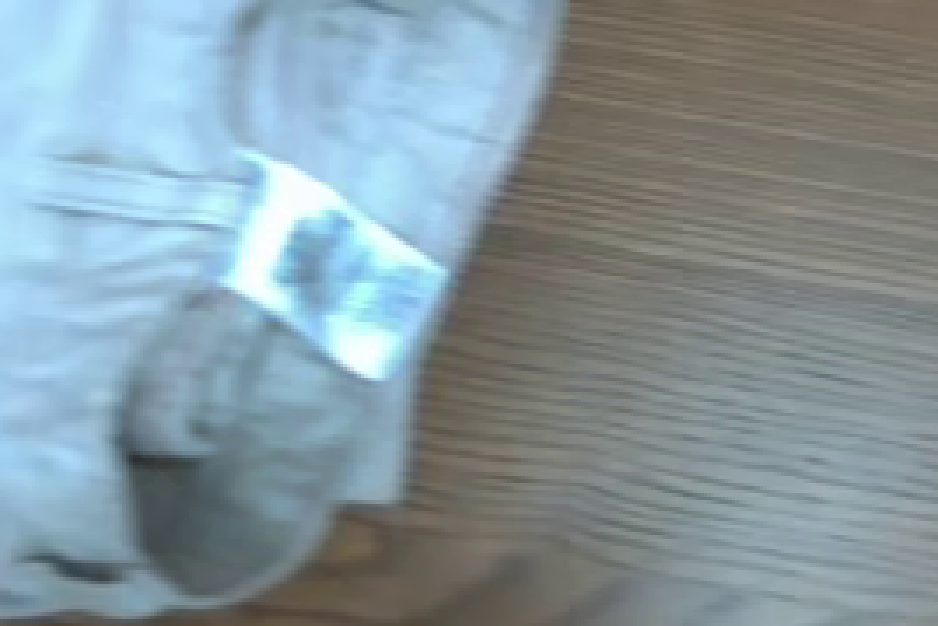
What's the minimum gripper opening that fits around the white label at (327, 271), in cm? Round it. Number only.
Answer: 4
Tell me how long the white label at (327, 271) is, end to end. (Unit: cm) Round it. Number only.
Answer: 5
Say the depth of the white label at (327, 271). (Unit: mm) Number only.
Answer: 293
